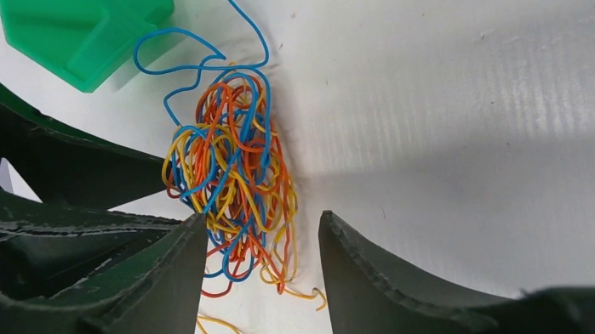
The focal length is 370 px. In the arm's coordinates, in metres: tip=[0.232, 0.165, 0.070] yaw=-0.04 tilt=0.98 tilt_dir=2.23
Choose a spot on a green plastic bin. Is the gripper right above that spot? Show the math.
Green plastic bin: pixel (78, 12)
Going straight down, the gripper lands at: (338, 189)
Offset right in the picture ≈ -0.249 m
Offset up in the picture ≈ 0.122 m
Picture right, in the arm's axes = (cos(yaw), sin(yaw)) = (cos(-0.04), sin(-0.04)) = (0.999, -0.040)
Picture up, in the arm's axes = (-sin(yaw), cos(yaw)) = (0.040, 0.999)
Move = offset right · picture right + offset up · picture up = -0.249 · (0.999, -0.040) + 0.122 · (0.040, 0.999) = (-0.244, 0.132) m
Goal = tip + move = (0.232, 0.165) + (-0.244, 0.132) = (-0.012, 0.297) m
Length of the move = √((-0.244)² + 0.132²) = 0.277 m
Lined up (within 0.02 m)? 0.277 ≥ 0.02, so no
